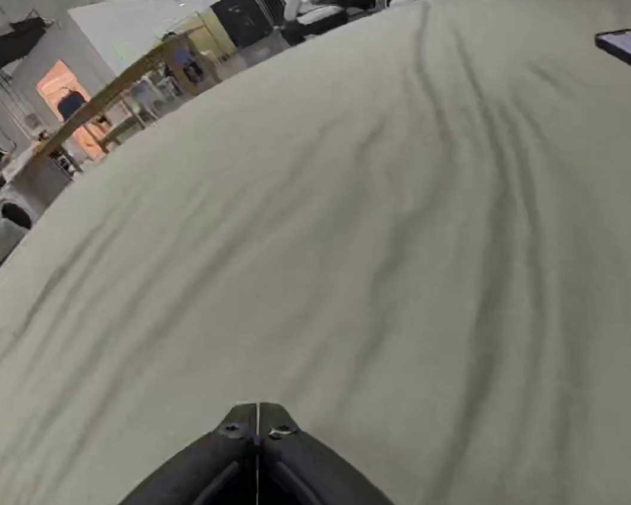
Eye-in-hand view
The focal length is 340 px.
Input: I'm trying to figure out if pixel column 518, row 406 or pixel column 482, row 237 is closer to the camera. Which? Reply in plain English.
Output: Comparing how far pixel column 518, row 406 and pixel column 482, row 237 are from the camera, the nearer is pixel column 518, row 406.
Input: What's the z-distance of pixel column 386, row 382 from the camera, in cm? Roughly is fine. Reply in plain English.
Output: The distance from the camera to pixel column 386, row 382 is 11 centimeters.
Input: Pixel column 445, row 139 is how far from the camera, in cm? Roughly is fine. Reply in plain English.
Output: The estimated depth of pixel column 445, row 139 from the camera is 21 centimeters.
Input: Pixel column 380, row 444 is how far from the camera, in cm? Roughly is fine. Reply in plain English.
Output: Along the camera's viewing axis, pixel column 380, row 444 is 10 centimeters out.
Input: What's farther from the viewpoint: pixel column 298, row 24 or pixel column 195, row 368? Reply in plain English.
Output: Between pixel column 195, row 368 and pixel column 298, row 24, the one that lies farther from the camera is pixel column 298, row 24.
